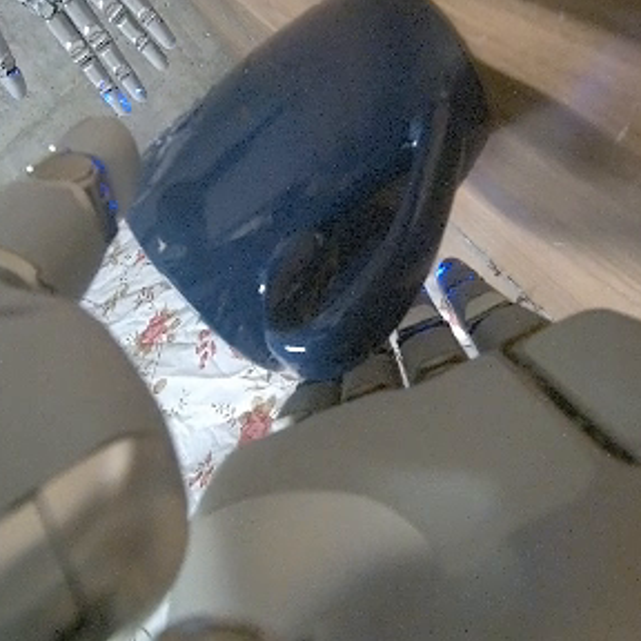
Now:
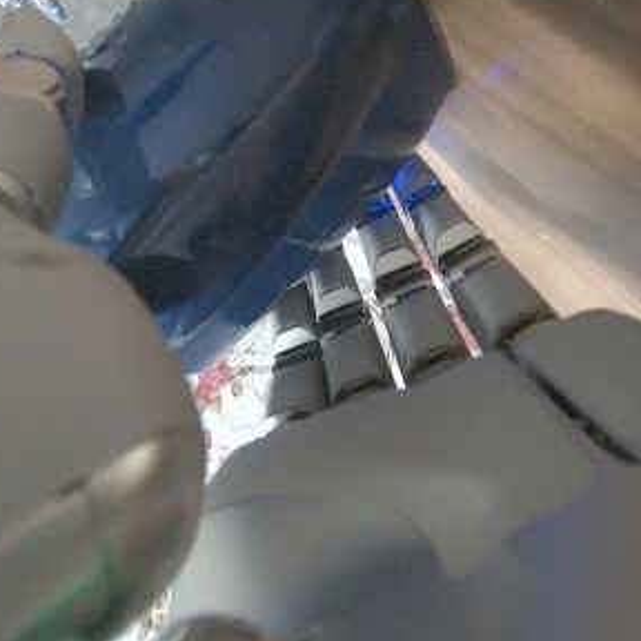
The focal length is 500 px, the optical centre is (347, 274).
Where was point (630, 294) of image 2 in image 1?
[635, 282]
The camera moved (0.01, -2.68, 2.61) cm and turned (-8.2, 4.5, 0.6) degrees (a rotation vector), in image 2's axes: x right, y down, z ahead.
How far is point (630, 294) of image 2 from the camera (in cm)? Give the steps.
Match in image 1: (635, 282)
Lens distortion: small
With the camera's turn undone = (635, 282) rotated by (8.2, -4.5, -0.6) degrees = (587, 208)
Parallax in y = 208 − 294 = -86 px
Pixels from centre = 208 − 274 = -66 px
Depth = (focal length × move down − pixels from centre × move ahead) ÷ parallax = (500 × (-2.68) − (-66) × 2.61) ÷ (-86) = (-1340 − (-172.26)) ÷ (-86) = -1167.74 ÷ (-86) = 13.6 cm
